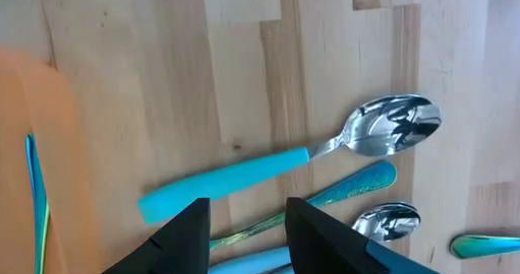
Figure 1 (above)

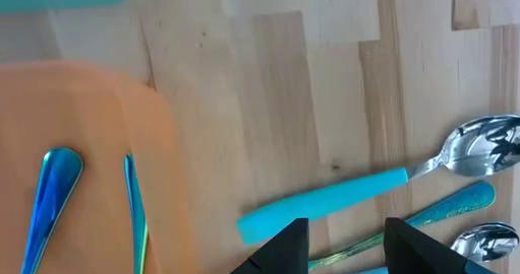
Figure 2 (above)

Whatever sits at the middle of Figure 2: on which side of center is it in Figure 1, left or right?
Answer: left
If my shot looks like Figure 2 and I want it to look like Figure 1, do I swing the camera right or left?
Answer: right
